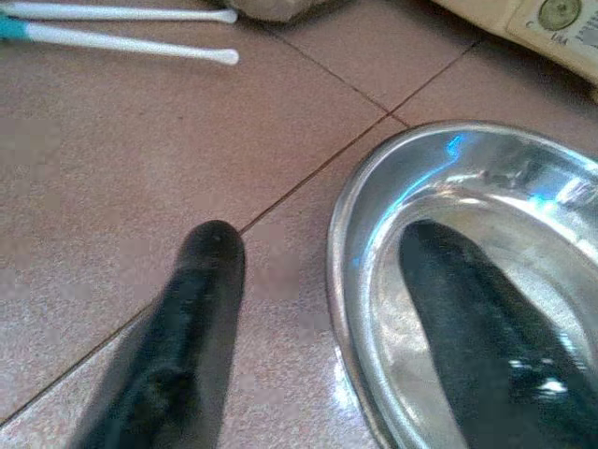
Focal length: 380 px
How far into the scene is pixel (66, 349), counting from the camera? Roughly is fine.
~117 mm.

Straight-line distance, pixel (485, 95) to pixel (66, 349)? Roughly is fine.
~255 mm.

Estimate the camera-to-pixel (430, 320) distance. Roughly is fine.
~83 mm.

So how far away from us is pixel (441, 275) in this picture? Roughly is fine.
~80 mm.

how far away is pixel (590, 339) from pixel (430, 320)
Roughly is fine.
~123 mm.

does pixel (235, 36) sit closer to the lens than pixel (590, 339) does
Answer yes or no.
No.

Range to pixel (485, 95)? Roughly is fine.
~235 mm.

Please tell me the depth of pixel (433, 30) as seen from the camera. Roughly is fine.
~262 mm.

